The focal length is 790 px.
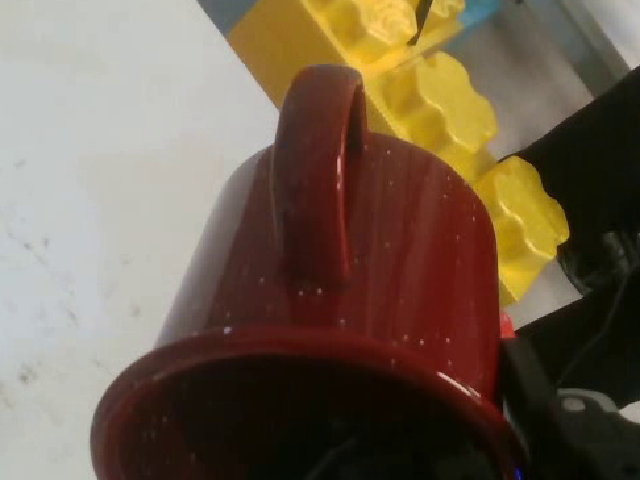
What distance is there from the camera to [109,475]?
0.168 meters

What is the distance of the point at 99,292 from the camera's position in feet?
1.474

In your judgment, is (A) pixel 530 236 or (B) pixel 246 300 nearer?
(B) pixel 246 300

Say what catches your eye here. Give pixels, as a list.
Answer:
- red mug (364, 280)

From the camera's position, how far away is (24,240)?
0.435 meters

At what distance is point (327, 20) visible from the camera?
0.939 meters

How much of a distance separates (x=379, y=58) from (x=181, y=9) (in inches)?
17.25

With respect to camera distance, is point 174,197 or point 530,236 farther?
point 530,236

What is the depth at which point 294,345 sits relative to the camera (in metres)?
0.137

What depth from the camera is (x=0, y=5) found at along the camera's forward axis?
492 mm

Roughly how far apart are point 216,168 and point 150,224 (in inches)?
2.89

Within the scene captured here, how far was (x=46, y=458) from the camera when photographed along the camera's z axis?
39.5cm

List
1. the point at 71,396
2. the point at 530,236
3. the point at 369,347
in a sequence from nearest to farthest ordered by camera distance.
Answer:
1. the point at 369,347
2. the point at 71,396
3. the point at 530,236

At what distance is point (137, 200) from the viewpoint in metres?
0.492

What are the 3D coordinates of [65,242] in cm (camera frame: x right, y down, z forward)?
(-14.1, 0.2, 44.9)

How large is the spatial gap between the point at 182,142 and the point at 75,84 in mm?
74

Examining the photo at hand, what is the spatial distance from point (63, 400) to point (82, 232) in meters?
0.098

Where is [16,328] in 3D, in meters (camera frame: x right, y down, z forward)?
(-0.153, 0.045, 0.413)
